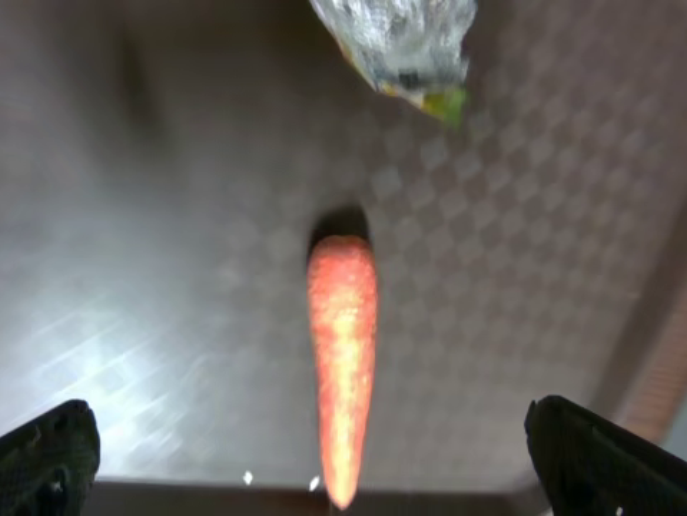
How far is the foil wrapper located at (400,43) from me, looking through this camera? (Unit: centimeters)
13.6 cm
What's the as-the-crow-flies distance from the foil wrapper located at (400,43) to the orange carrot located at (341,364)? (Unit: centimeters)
11.6 cm
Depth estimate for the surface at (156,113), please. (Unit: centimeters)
15.5 cm
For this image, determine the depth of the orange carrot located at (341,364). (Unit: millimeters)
184 mm
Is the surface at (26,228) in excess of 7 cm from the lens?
yes
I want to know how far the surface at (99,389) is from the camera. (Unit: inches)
6.9 in
